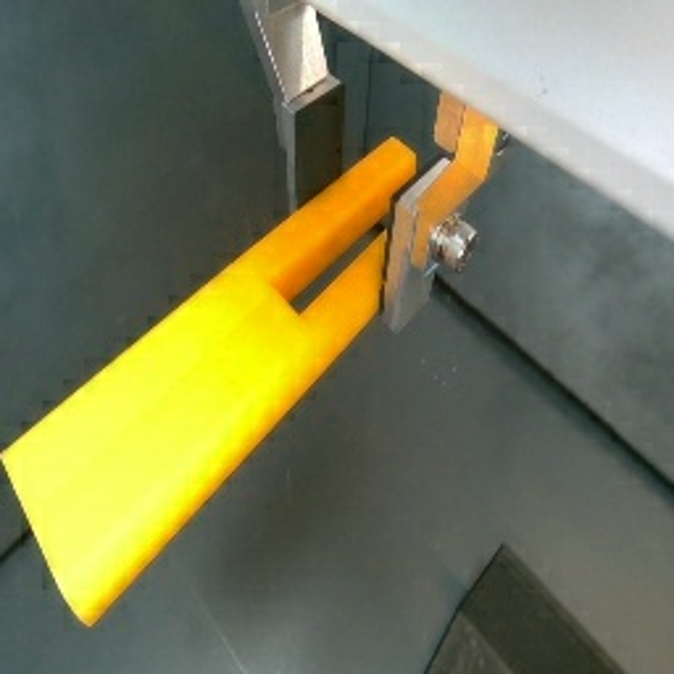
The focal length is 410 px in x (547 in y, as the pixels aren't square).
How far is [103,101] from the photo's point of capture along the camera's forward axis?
0.252 meters

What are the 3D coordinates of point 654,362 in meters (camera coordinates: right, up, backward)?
(0.221, -0.011, -0.277)

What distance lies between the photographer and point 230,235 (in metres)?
0.304

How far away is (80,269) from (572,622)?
315mm

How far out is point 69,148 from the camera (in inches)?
9.61

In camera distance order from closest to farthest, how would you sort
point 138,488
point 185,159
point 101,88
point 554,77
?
point 554,77 → point 138,488 → point 101,88 → point 185,159

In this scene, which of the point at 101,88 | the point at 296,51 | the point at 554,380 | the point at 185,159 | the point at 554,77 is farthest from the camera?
the point at 554,380

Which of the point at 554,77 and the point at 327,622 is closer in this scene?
the point at 554,77

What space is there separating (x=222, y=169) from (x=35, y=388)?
6.28 inches

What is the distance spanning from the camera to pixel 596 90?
0.191ft

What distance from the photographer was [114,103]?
255mm

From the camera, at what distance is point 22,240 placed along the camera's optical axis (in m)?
0.235

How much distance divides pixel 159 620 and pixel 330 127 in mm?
222

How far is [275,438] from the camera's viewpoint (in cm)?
28.6

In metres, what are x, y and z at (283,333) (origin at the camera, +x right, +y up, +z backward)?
(-0.013, 0.001, -0.121)

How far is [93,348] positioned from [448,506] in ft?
0.791

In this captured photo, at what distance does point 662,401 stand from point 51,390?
1.294 ft

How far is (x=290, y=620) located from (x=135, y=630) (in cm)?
8.8

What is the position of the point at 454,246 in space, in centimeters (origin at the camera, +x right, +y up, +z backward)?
(3.4, 1.9, -11.1)

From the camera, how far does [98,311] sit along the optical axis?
0.851 ft

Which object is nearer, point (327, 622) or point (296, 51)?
point (296, 51)

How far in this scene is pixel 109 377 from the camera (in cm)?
10.4
